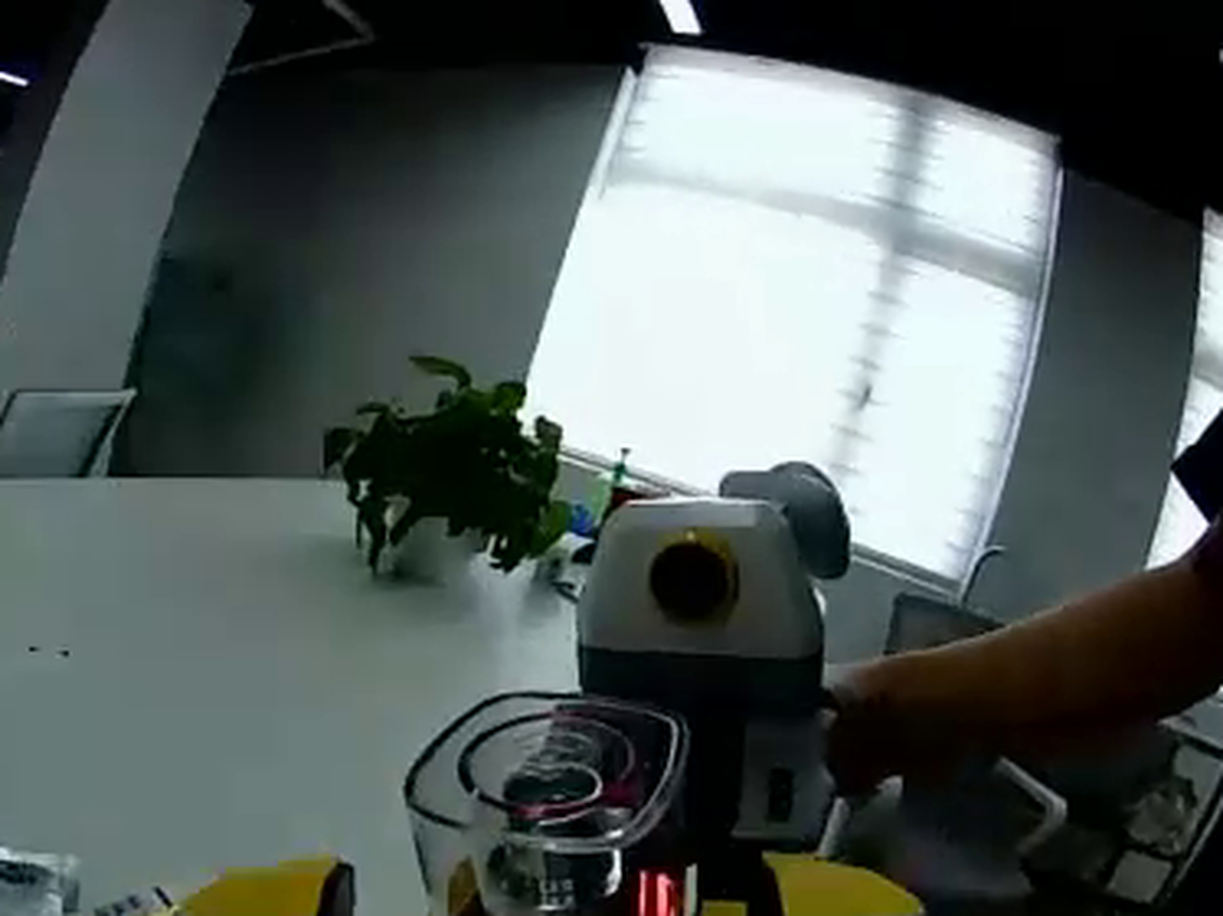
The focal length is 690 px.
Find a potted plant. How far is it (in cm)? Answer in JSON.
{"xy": [456, 469], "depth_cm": 97.6}
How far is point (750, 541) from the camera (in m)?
0.19
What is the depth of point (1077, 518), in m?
1.90
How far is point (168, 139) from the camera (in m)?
2.24
